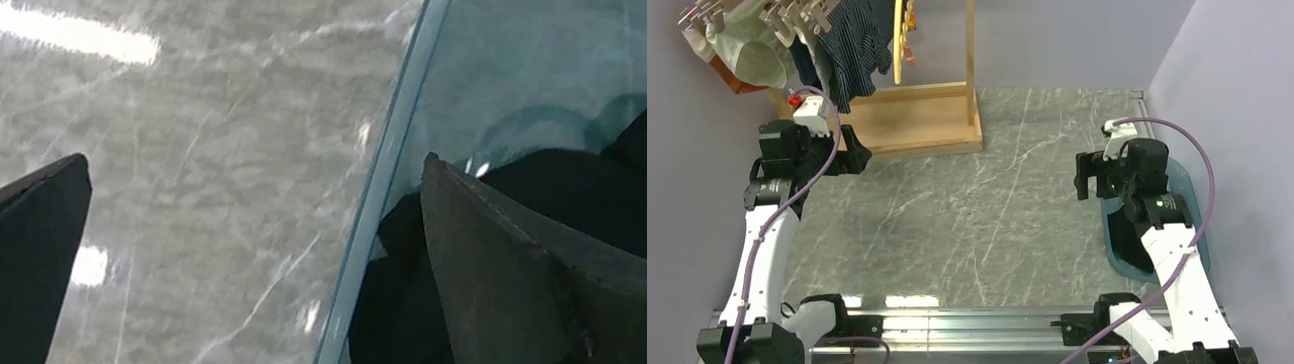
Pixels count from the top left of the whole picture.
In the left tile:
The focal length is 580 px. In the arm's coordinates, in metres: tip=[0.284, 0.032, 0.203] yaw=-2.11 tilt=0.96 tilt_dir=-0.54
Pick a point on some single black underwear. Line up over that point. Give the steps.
Single black underwear: at (394, 314)
Spot straight below the gripper: (268, 156)
Offset right in the image ~ 0.065 m
Offset up in the image ~ -0.079 m
Image right, in the arm's axes = (cos(yaw), sin(yaw)) = (cos(-2.11), sin(-2.11)) = (-0.513, -0.858)
Image up, in the arm's axes = (-sin(yaw), cos(yaw)) = (0.858, -0.513)
Move = offset right * image right + offset up * image up = 0.065 * (-0.513, -0.858) + (-0.079) * (0.858, -0.513) = (-0.101, -0.015) m
New position = tip + move = (0.284, 0.032) + (-0.101, -0.015) = (0.183, 0.017) m
Length of the move = sqrt((-0.101)**2 + (-0.015)**2) = 0.102 m
Already lined up (within 0.02 m)? 0.102 >= 0.02, so no
